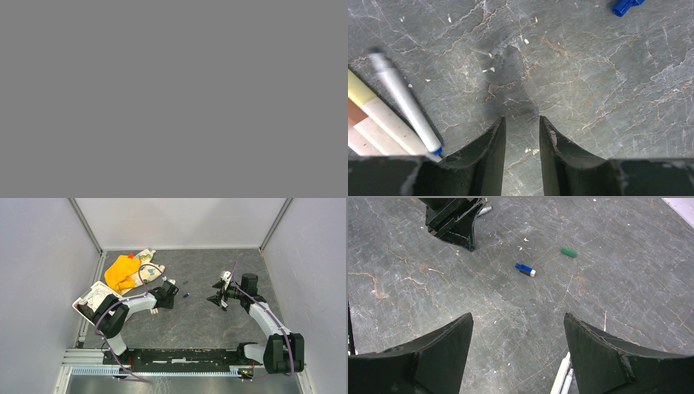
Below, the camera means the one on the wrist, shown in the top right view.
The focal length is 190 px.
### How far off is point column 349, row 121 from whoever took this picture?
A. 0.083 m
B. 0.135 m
B.

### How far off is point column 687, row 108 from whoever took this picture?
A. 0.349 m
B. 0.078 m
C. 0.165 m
C.

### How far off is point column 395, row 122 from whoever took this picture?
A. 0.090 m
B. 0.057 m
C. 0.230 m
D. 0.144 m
D.

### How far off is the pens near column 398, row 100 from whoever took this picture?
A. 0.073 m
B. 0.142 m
B.

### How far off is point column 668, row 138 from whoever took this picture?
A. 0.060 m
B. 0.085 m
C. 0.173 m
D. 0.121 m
C.

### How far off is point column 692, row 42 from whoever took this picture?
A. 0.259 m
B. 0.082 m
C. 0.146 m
C.

